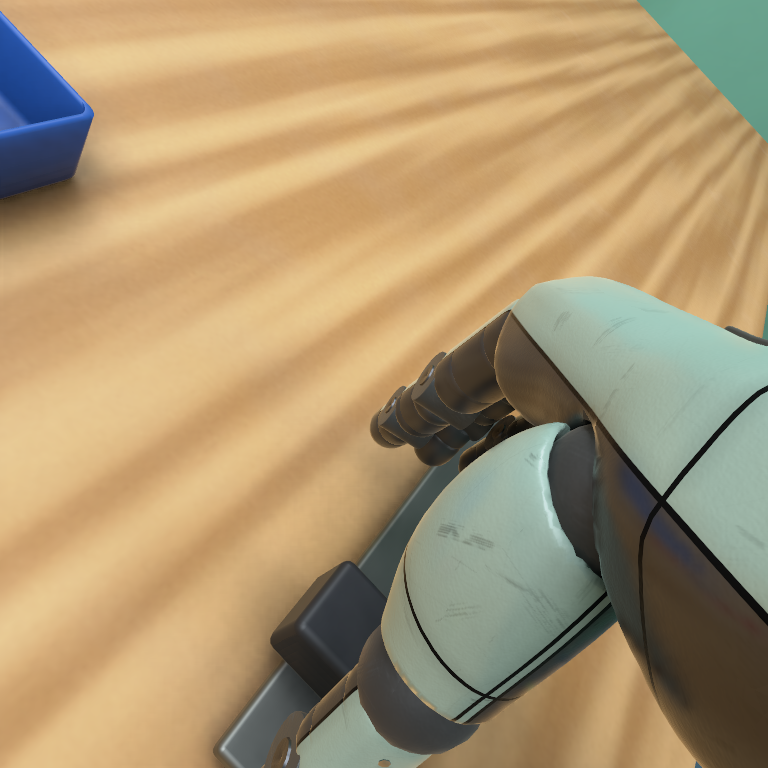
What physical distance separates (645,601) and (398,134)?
0.36 metres

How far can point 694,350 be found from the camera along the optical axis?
8.3cm

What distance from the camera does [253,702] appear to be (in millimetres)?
177

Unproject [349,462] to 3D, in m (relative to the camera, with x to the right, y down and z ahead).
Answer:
(-0.013, 0.029, 0.243)

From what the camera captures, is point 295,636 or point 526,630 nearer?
point 526,630

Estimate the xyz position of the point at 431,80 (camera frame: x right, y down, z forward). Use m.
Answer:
(0.032, -0.207, 0.452)

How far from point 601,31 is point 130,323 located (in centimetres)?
77.5

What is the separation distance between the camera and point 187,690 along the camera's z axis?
0.572 feet

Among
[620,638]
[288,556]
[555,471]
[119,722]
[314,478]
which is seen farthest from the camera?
[620,638]

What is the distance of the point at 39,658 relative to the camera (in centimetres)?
16.0

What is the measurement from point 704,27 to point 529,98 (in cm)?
154.6

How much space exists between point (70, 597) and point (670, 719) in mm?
150

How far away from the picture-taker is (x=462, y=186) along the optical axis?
0.40 m

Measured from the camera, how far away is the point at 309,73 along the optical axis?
367 mm

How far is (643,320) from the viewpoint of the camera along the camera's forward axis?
9.9 centimetres

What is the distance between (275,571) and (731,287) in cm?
52.6

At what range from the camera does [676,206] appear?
0.61 meters

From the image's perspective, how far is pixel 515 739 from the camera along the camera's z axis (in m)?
0.22

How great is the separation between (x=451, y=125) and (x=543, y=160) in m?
0.09

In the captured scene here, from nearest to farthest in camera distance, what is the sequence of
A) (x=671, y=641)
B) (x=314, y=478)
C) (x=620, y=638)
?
1. (x=671, y=641)
2. (x=314, y=478)
3. (x=620, y=638)

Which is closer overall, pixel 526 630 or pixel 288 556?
pixel 526 630

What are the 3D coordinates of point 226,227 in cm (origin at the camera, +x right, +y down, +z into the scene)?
(-6.4, -6.4, 27.0)

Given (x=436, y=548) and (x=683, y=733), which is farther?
(x=436, y=548)
